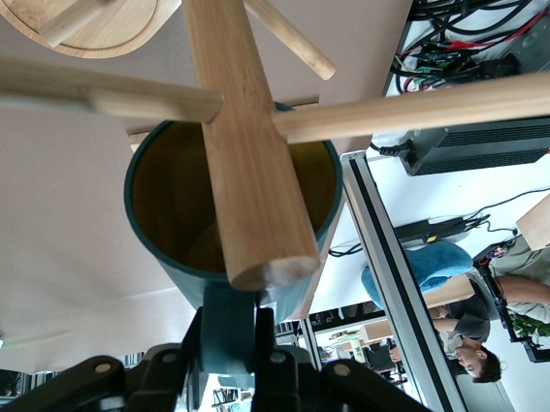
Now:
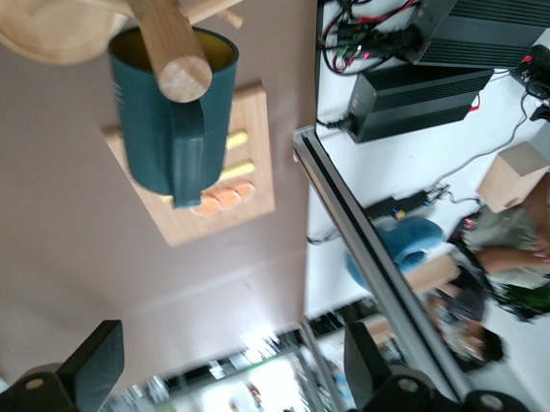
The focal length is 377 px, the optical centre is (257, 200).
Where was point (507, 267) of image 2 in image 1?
[529, 300]
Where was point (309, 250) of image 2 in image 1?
[329, 261]
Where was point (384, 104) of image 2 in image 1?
[453, 140]
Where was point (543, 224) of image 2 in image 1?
out of view
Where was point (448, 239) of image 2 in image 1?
[473, 264]
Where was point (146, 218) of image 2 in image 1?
hidden
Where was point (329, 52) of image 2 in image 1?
[403, 77]
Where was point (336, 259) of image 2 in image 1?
[352, 269]
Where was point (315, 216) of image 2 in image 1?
[343, 231]
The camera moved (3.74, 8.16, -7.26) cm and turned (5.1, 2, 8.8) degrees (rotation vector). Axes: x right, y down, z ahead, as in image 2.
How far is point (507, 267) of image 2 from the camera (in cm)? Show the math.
Same point in image 1: (529, 300)
Lens distortion: small
Corrected for the turn = (529, 300) rotated by (-5.1, -2, -8.8) degrees = (530, 291)
Shift in y = 291 − 267 = 24 px
Pixels from centre = 291 − 200 = 91 px
Depth = (focal length × move down − pixels from centre × move ahead) / shift = (377 × 8.16 − 91 × (-7.26)) / 24 = (3076.32 − (-660.66)) / 24 = 3736.98 / 24 = 155.7 cm
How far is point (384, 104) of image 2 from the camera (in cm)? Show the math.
Same point in image 1: (453, 140)
Lens distortion: small
Corrected for the turn = (453, 140) rotated by (-5.1, -2, -8.8) degrees = (426, 147)
Shift in y = 147 − 104 = 43 px
Pixels from centre = 147 − 200 = -53 px
Depth = (focal length × move down − pixels from centre × move ahead) / shift = (377 × 8.16 − (-53) × (-7.26)) / 43 = (3076.32 − 384.78) / 43 = 2691.54 / 43 = 62.6 cm
